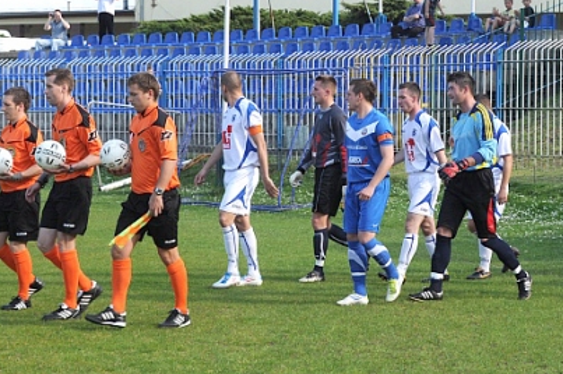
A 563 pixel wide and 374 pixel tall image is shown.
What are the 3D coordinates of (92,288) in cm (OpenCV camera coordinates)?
(-159, 85, 1056)

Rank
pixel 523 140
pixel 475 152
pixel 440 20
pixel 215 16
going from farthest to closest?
1. pixel 215 16
2. pixel 440 20
3. pixel 523 140
4. pixel 475 152

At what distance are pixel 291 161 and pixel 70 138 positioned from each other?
505 inches

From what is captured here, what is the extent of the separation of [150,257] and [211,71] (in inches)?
335

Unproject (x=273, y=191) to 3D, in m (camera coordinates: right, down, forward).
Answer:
(-0.08, 0.05, 11.47)

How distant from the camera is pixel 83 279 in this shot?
10.6 meters

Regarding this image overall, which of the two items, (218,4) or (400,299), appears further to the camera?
(218,4)

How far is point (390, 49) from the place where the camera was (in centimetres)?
2418

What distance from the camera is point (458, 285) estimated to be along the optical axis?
1191 cm

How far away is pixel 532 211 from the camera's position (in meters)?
19.0

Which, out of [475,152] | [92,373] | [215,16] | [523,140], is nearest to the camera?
[92,373]

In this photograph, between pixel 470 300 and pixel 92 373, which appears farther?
pixel 470 300

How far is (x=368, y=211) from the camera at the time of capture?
10573 mm

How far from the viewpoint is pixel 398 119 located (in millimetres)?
22464

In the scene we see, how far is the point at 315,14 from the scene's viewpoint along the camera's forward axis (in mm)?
39174

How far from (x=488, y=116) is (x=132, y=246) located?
10.9ft

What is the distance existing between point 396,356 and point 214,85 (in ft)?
46.5

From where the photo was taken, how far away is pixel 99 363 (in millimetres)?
8372

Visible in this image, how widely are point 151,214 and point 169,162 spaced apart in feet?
1.34

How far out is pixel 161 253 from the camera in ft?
31.3

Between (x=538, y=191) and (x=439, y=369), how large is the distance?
41.2 feet

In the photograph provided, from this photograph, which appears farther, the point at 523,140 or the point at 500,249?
the point at 523,140

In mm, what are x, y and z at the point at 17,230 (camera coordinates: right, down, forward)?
(-2194, 367, 10444)
